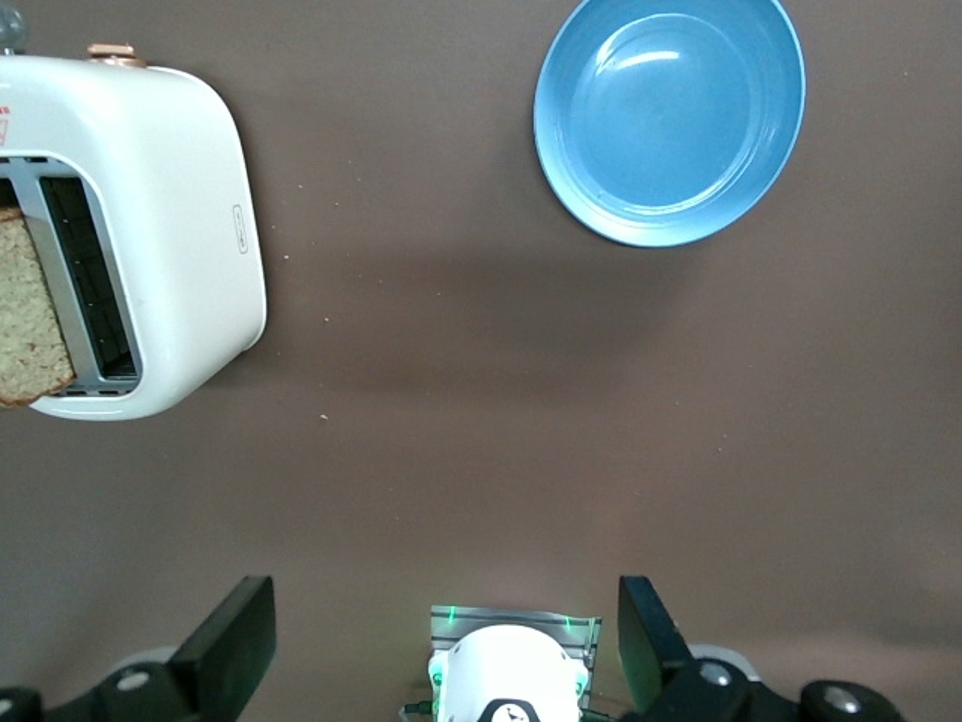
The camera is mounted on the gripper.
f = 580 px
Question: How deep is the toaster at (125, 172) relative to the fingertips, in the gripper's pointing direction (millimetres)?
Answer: 183 mm

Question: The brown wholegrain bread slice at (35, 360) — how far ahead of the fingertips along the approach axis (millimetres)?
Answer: 193 mm

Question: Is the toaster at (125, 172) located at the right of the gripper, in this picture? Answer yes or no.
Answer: no

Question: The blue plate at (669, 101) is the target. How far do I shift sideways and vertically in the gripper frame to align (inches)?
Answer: 5.9 in to the right, then 9.5 in up

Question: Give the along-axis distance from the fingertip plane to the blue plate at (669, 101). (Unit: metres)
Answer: 0.304 m

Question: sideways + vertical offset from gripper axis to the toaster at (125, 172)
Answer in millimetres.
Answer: 198 mm to the left, then 159 mm up

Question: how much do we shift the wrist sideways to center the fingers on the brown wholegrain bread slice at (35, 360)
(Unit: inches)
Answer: 10.4 in to the left

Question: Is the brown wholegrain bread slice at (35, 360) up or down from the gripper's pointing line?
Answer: up

